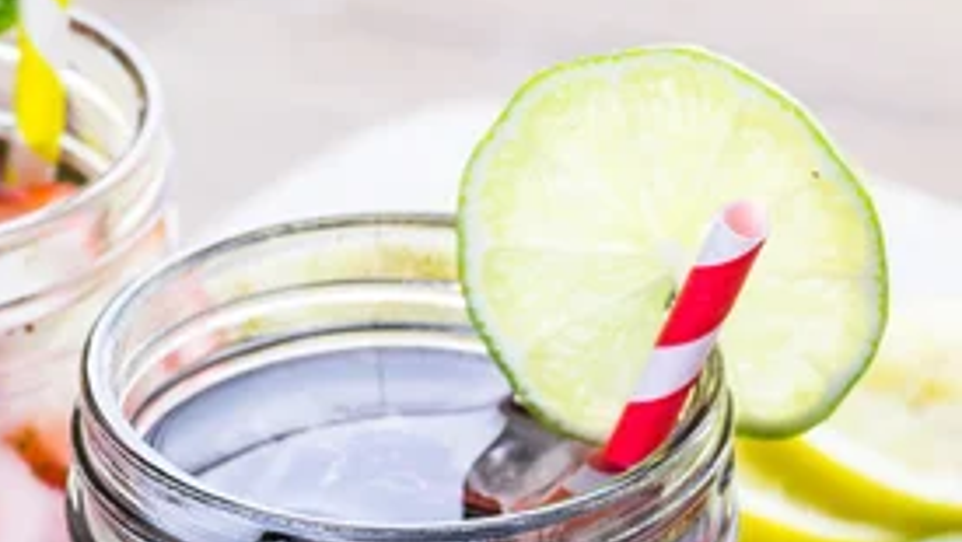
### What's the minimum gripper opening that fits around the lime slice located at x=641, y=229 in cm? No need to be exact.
Approximately 5cm.

